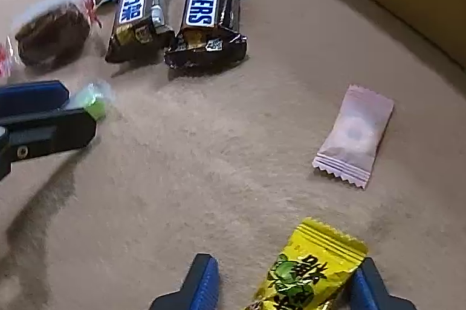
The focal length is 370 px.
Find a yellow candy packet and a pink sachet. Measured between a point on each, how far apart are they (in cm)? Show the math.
Yellow candy packet: at (298, 291), depth ≈ 10.9 cm
Pink sachet: at (355, 134), depth ≈ 14.9 cm
Offset in the image plane ≈ 5.7 cm
Depth offset = 14.9 − 10.9 = 4.0 cm
Total distance = √(offset in the image plane² + depth offset²) = √(5.7² + 4.0²) = 7.0 cm
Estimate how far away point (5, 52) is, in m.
0.18
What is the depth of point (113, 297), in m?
0.12
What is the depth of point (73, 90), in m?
0.18
